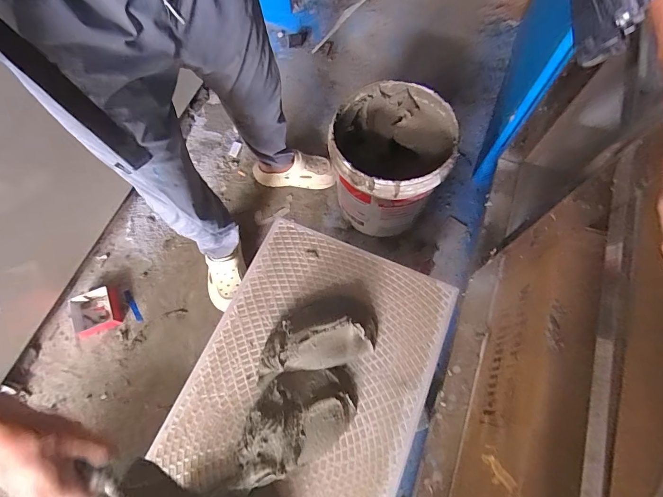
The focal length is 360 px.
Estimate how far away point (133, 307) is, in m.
1.13
